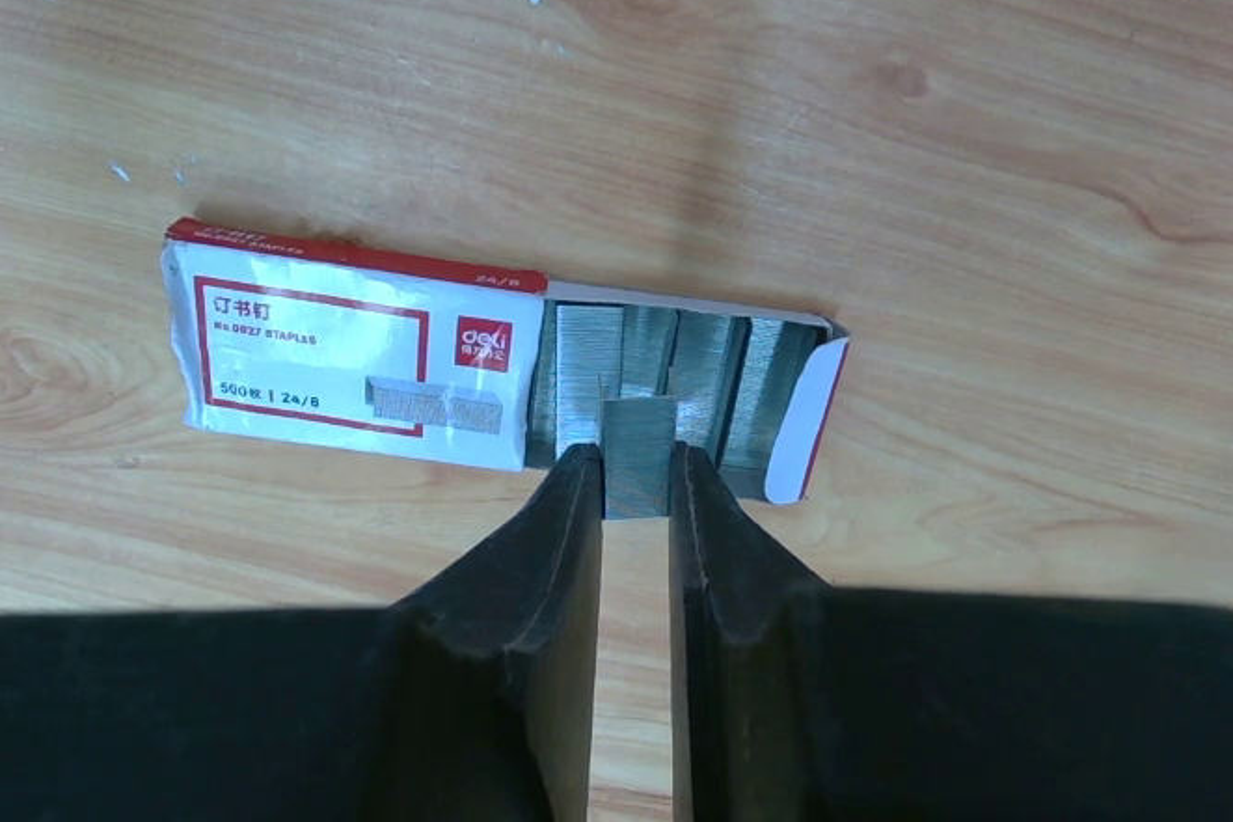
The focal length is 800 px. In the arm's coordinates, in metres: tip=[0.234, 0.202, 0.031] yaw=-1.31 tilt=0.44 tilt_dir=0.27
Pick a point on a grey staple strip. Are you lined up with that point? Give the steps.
Grey staple strip: pixel (405, 401)
Going straight down, the gripper lands at: (602, 436)
Gap right in the picture ~ -0.036 m
Gap up in the picture ~ 0.011 m
Picture right, in the arm's axes = (cos(yaw), sin(yaw)) = (cos(-1.31), sin(-1.31)) = (0.258, -0.966)
Picture up, in the arm's axes = (-sin(yaw), cos(yaw)) = (0.966, 0.258)
Move = gap right * picture right + gap up * picture up = -0.036 * (0.258, -0.966) + 0.011 * (0.966, 0.258) = (0.001, 0.038) m
Goal = tip + move = (0.234, 0.202) + (0.001, 0.038) = (0.235, 0.240) m
Distance to move = sqrt(0.001**2 + 0.038**2) = 0.038 m
Lined up (within 0.02 m)? 0.038 >= 0.02, so no
